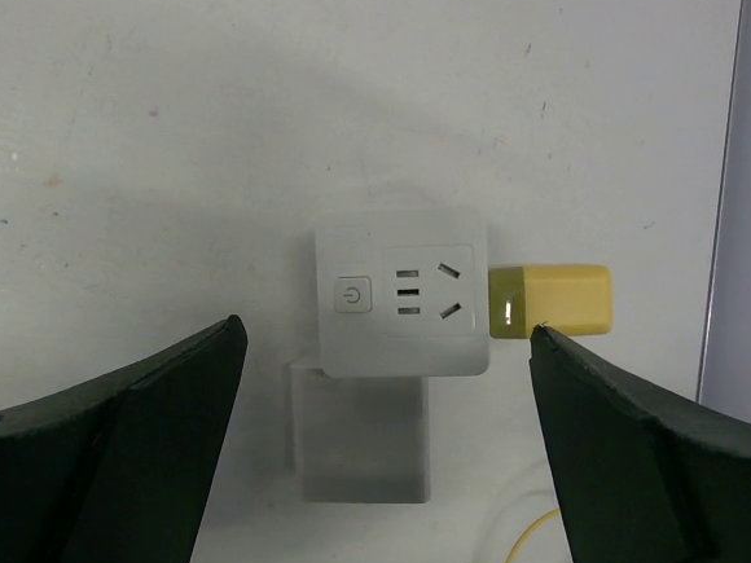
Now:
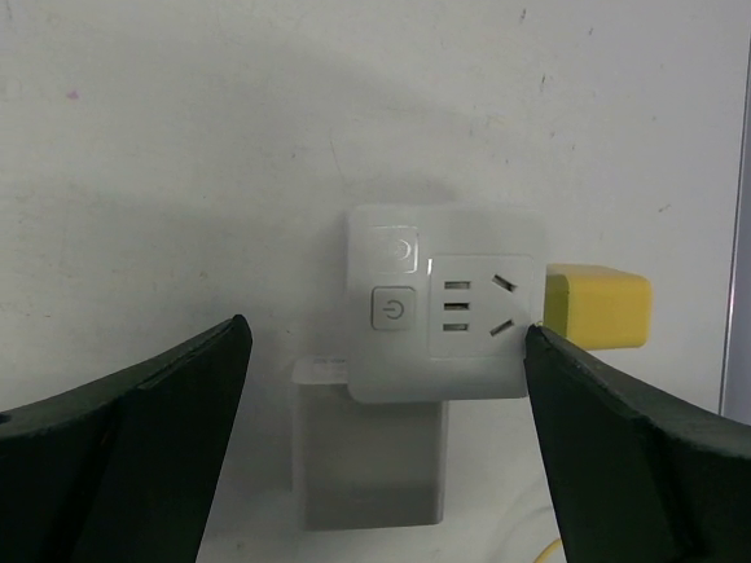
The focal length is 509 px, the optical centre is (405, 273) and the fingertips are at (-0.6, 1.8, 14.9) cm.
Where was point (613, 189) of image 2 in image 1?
[603, 207]
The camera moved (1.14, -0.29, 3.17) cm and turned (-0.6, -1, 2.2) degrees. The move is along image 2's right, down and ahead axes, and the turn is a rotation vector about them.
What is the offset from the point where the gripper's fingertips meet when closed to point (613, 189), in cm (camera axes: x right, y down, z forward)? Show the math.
In image 1: (603, 207)
Lens distortion: small
Without the rotation = (603, 207) rotated by (0.6, 1, -2.2) degrees = (611, 193)
Parallax in y = 193 - 189 = 4 px, too small to triangulate
Depth by eye ≈ 32.6 cm
Right of the camera = (x - centre x) × depth / focal length = (613 - 405) × 32.6 / 509 = 13.3 cm
Down from the camera = (y - centre y) × depth / focal length = (189 - 273) × 32.6 / 509 = -5.4 cm
Offset = (right, down, depth) - fingertips = (13.3, -5.4, 32.6) - (-0.6, 1.8, 14.9) = (13.9, -7.2, 17.7) cm
Between the fingers? no
